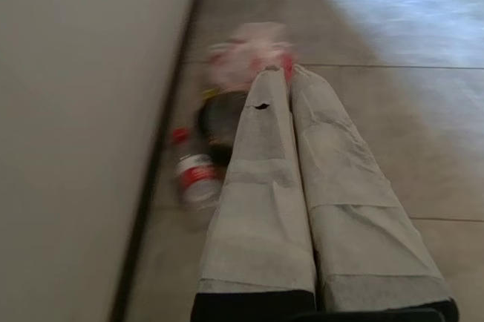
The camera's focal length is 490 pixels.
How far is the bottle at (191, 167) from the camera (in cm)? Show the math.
Actual size ≈ 6.6 cm
Endpoints: (177, 170), (213, 164)
Size in the image = sqrt((213 - 177)^2 + (170 - 164)^2) = 36 px
Depth = focal length * actual size / size in the image = 490 * 6.6 / 36 = 89.8 cm
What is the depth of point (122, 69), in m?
0.755
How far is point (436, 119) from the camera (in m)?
1.017
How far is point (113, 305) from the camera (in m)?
0.736
